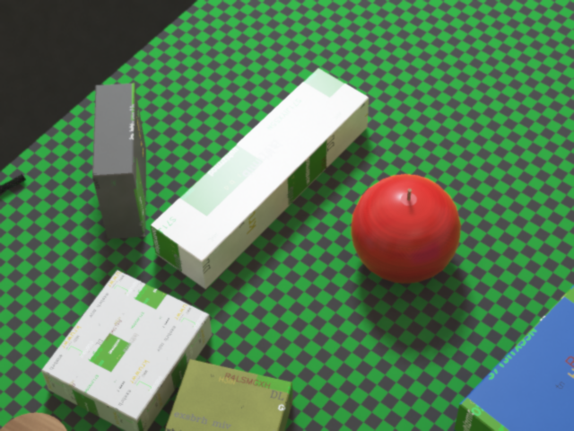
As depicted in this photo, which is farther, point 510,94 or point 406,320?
point 510,94

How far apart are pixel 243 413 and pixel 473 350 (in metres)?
0.167

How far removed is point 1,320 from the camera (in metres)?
0.852

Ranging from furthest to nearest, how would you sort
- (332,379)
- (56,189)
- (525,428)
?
1. (56,189)
2. (332,379)
3. (525,428)

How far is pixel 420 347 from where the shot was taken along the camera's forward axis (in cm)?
83.3

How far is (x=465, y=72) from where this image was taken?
97.7 cm

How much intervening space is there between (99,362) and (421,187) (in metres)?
0.244

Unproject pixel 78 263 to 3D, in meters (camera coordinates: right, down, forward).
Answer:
(-0.150, 0.034, 0.878)

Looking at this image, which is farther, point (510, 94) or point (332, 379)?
point (510, 94)

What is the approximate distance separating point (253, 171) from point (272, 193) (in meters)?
0.023

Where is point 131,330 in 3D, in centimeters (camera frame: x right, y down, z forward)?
(-10.3, 7.6, 81.2)

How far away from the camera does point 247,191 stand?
2.846 ft

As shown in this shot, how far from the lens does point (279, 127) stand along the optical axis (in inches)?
35.46

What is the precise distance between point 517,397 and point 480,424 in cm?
2.8

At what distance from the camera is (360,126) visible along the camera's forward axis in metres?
0.934

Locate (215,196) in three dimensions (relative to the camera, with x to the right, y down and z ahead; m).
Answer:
(-0.050, -0.014, 0.866)

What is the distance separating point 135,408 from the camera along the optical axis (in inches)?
30.67

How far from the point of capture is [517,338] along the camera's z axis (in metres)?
0.835

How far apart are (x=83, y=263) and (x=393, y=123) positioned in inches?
10.27

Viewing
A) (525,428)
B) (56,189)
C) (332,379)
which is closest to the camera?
(525,428)

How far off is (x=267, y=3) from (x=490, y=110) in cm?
21.2

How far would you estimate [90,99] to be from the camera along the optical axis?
969mm

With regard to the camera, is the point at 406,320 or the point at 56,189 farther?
the point at 56,189
